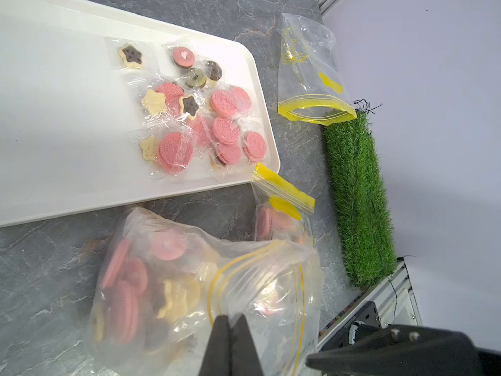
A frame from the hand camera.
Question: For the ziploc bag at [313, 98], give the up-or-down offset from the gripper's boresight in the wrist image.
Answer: up by 5.3 cm

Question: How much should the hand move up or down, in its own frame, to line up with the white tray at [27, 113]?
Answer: up by 5.8 cm

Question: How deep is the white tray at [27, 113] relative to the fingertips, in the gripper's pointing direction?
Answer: 17.6 cm

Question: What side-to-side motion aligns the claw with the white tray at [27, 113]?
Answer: left by 19.6 cm

